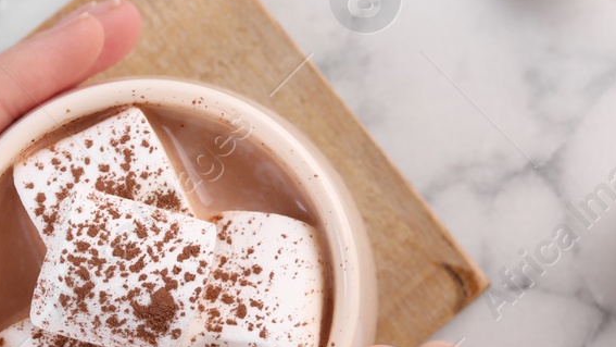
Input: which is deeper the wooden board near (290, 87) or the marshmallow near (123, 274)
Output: wooden board
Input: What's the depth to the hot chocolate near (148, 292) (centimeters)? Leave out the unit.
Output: 27.2
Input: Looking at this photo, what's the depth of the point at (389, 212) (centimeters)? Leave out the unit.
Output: 35.1
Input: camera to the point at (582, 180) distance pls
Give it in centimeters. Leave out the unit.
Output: 38.0
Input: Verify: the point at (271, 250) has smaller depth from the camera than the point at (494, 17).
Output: yes
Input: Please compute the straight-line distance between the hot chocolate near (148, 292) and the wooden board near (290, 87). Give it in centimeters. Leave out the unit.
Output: 9.9
